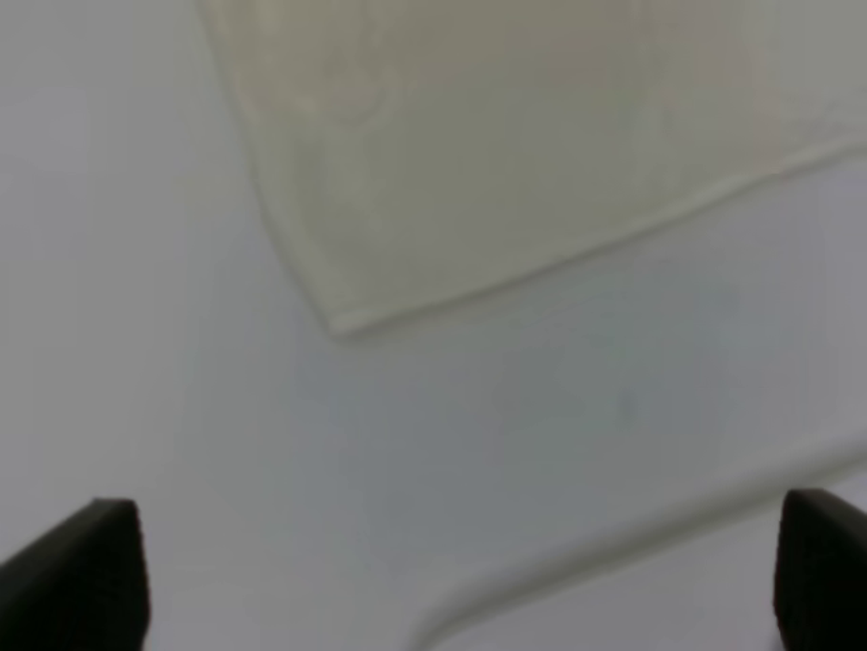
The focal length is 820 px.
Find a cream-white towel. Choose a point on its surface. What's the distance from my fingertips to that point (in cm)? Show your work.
Where the fingertips would meet: at (453, 533), depth ≈ 12.0 cm
Cream-white towel: at (447, 148), depth ≈ 25.4 cm
Ahead = object depth - fingertip depth = 25.4 - 12.0 = 13.4 cm
Right of the fingertips ≈ 0.1 cm
Down from the fingertips ≈ -8.5 cm
Straight-line distance = √(ahead² + right² + down²) = √(13.4² + 0.1² + (-8.5)²) = 15.9 cm
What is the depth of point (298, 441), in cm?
27.3
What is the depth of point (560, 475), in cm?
28.8
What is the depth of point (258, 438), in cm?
27.2
